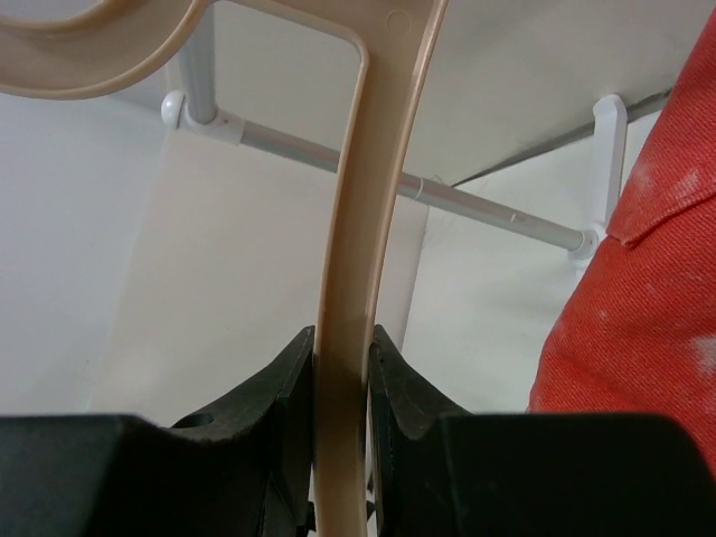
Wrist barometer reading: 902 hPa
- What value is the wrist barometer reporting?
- The wrist barometer is reporting 902 hPa.
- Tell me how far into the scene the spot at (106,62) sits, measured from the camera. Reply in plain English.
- In camera coordinates, the spot at (106,62) has a depth of 11.4 cm.
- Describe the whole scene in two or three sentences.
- A black two-fingered gripper is closed around a smooth beige piece that curves at the top, which looks like part of a plastic clothes hanger. Behind it, a grey metal rail with white end fittings runs across pale surfaces. Red fabric with a visible seam fills the right side of the view.
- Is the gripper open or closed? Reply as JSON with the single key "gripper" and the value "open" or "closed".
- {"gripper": "closed"}
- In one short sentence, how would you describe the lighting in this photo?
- The lighting is dim and soft, with no harsh glare.
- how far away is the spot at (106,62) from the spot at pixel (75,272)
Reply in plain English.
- The distance from the spot at pixel (75,272) to the spot at (106,62) is 85.4 cm.
